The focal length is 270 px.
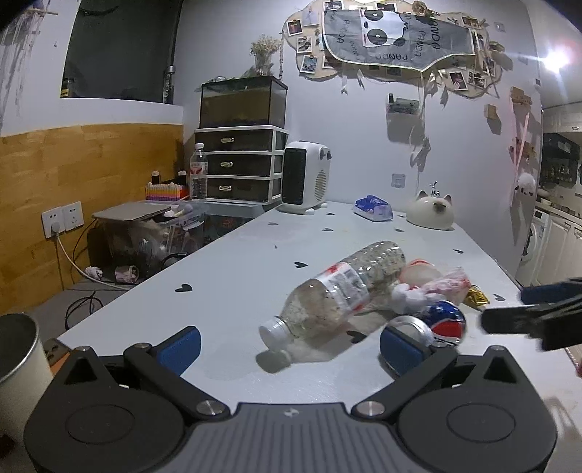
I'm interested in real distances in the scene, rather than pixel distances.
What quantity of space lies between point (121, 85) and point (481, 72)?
4.854 feet

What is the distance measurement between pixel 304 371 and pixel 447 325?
161 mm

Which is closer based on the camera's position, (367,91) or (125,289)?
(125,289)

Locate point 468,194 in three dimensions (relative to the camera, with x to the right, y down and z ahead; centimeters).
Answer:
(72.1, -29.1, 90.3)

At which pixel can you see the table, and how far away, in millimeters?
(232, 262), 491 millimeters

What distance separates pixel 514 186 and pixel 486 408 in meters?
1.211

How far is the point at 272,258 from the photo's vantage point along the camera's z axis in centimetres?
51.7

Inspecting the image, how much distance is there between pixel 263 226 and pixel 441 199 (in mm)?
597

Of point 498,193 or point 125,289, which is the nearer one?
point 125,289

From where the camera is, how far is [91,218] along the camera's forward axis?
2.558 feet

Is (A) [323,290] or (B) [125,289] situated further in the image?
(B) [125,289]

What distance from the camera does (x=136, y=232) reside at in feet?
2.465

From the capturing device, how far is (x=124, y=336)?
0.270m

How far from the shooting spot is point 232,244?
574 mm

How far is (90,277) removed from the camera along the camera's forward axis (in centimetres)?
75.2

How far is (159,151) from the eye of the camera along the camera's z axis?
104.0 cm

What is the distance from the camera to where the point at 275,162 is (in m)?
0.912

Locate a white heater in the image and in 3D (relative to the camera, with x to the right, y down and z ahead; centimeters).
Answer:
[304,177], at (4.3, -26.5, 78.8)

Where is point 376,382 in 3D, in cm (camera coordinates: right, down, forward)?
(8.5, 11.4, 24.0)
